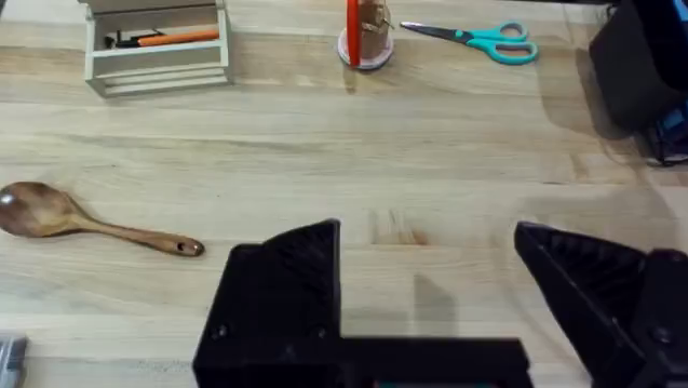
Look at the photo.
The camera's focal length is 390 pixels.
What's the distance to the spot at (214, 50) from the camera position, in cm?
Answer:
Its depth is about 54.2 centimetres.
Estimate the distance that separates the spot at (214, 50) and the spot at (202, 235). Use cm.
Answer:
Around 25.4 centimetres.
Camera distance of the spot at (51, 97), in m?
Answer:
Approximately 0.547 metres.
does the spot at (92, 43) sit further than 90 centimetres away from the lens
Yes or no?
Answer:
No
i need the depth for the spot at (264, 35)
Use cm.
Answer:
60.0 centimetres, roughly.
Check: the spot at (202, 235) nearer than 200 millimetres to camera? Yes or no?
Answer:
No
